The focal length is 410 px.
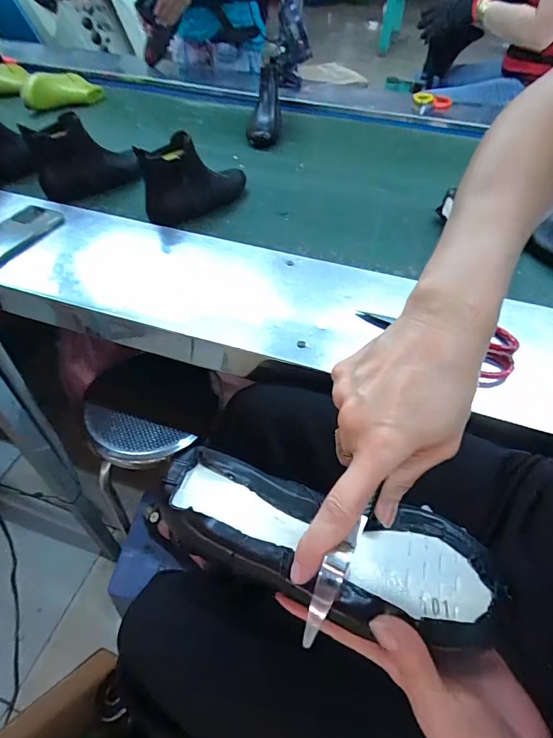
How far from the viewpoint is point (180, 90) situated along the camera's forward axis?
4.109 feet

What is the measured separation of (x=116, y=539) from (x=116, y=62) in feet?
5.732

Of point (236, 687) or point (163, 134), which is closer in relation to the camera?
point (236, 687)

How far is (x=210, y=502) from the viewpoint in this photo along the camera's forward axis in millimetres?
268

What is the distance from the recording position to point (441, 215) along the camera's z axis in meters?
0.801

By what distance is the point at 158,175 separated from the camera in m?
0.823

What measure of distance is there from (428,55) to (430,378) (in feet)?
5.085

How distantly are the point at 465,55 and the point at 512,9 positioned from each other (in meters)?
0.242

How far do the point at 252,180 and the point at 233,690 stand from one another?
0.864 metres

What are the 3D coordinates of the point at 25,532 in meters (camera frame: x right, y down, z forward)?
(-0.670, 0.435, 1.091)

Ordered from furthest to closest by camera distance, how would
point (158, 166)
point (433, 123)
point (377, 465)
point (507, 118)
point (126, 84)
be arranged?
point (126, 84) > point (433, 123) > point (158, 166) > point (507, 118) > point (377, 465)

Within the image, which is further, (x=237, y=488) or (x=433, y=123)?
(x=433, y=123)

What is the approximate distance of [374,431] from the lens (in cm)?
21.4

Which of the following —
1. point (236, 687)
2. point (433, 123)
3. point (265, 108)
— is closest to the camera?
point (236, 687)

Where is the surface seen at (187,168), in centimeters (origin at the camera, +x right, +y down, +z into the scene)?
(-17.4, -39.3, 80.0)

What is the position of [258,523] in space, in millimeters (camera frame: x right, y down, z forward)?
(-12, 99, 262)

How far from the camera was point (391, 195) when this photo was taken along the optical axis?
0.871 meters

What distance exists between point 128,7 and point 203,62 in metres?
0.648

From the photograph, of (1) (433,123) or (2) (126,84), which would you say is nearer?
(1) (433,123)

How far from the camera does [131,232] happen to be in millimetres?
705

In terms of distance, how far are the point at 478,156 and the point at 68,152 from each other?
2.567ft

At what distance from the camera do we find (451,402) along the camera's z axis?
0.691ft

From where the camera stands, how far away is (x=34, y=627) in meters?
0.952
